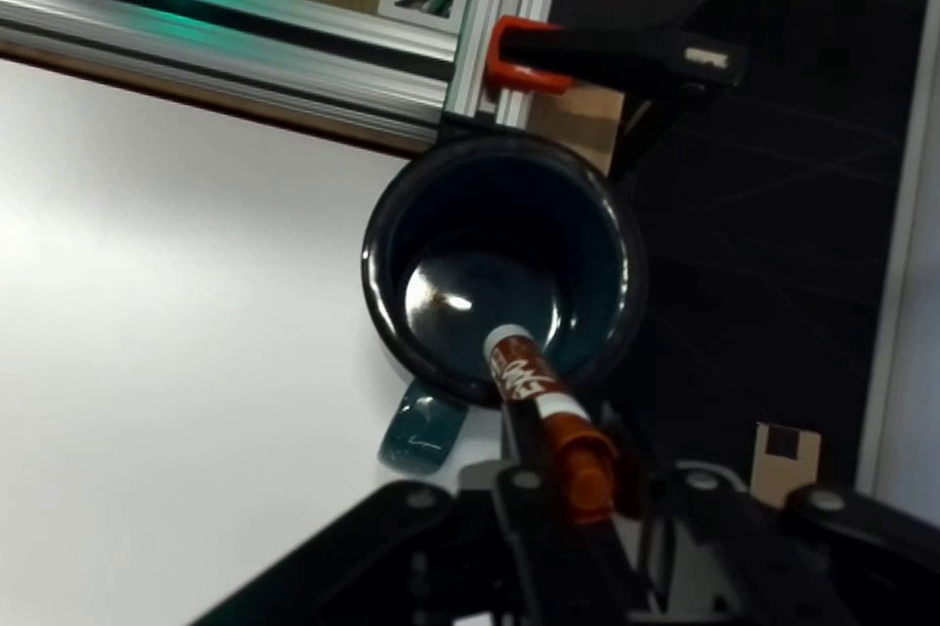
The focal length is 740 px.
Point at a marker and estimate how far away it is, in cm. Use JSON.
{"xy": [525, 377], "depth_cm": 18.9}
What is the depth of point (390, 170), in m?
0.360
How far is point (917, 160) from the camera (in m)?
1.202
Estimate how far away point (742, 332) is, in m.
1.162
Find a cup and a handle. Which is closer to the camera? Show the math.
Cup: at (503, 234), depth: about 33.2 cm
Handle: at (422, 433), depth: about 27.7 cm
Comparison: 27.7 < 33.2
Closer to the camera: handle
